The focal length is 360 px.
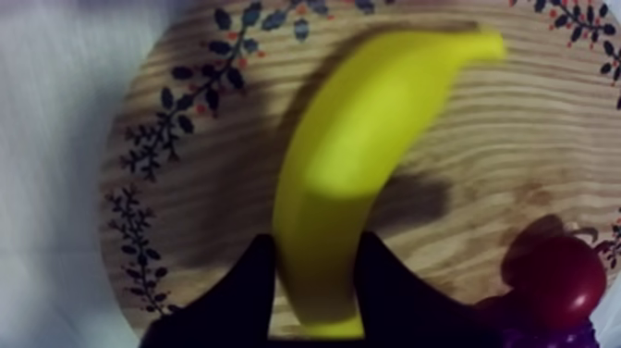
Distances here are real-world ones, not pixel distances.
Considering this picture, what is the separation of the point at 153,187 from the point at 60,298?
0.123m

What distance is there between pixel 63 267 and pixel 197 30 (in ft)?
0.514

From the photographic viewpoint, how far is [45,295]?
175mm

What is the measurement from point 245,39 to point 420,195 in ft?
0.331

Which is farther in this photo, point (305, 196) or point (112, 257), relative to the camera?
point (112, 257)

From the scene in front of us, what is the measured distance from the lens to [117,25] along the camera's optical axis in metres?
0.125

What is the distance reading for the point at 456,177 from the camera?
156mm

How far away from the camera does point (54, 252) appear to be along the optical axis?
0.163m

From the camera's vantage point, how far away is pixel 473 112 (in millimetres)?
144

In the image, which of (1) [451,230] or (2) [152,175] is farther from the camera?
(1) [451,230]

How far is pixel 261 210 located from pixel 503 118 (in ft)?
0.387

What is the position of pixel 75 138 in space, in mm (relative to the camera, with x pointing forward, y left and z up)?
(141, 111, 18)

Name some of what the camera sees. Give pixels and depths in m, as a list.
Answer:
- banana (370, 139): 0.107 m

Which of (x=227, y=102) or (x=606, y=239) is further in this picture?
(x=606, y=239)

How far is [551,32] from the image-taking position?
128 millimetres

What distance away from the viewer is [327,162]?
4.31 inches

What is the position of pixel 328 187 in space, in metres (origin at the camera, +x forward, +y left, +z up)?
(0.111, -0.006, -0.003)

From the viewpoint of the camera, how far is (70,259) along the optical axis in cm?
16.5
